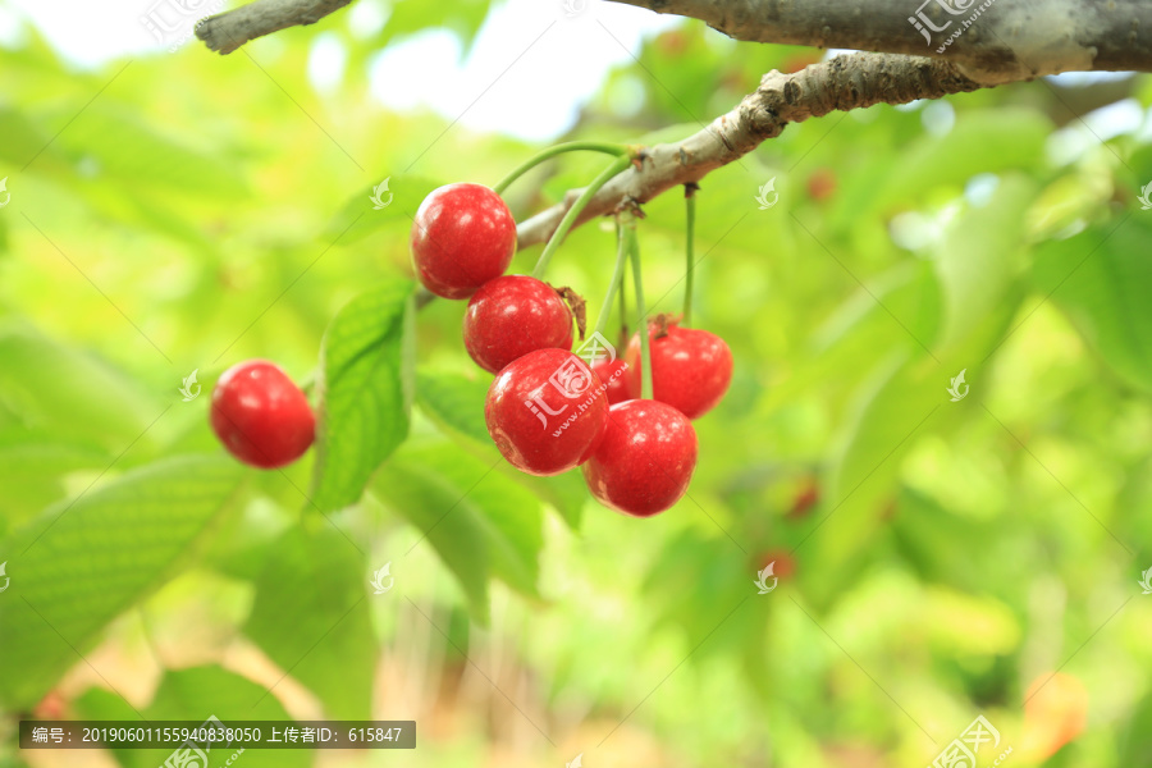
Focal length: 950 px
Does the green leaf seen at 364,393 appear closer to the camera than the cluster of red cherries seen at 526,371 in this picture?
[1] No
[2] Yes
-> [1] No
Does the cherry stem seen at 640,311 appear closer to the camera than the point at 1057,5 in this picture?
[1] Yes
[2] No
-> [2] No
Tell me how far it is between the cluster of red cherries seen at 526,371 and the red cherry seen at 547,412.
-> 8 mm.
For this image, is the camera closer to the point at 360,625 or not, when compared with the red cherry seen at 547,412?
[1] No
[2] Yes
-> [1] No
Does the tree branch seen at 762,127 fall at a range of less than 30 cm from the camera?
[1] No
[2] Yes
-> [2] Yes
